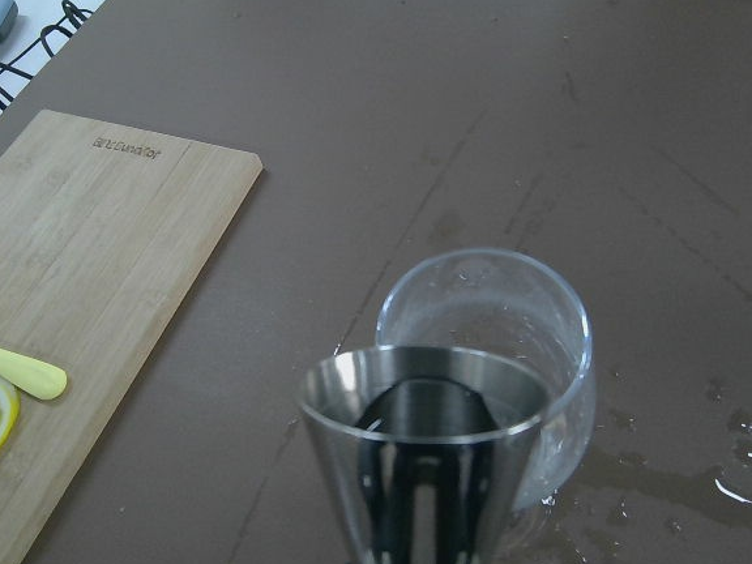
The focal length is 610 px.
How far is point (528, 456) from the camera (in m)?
0.151
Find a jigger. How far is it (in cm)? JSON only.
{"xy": [431, 449], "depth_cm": 13.7}
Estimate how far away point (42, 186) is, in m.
0.511
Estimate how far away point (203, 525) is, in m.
0.356
